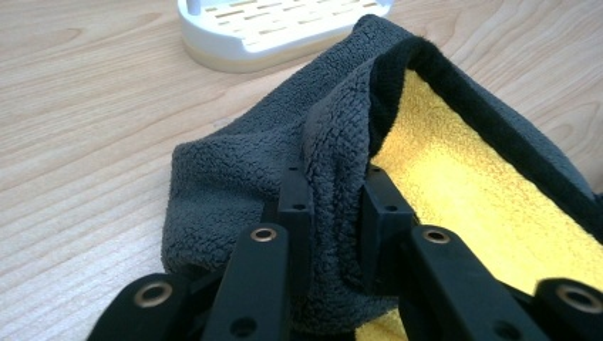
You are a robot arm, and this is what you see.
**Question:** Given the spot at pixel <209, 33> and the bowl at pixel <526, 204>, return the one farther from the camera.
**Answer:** Not found.

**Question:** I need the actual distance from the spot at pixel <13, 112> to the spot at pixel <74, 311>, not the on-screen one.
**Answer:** 10.8 cm.

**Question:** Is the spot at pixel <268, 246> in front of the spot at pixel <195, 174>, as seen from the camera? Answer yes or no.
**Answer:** Yes.

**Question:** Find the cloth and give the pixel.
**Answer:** <235, 171>

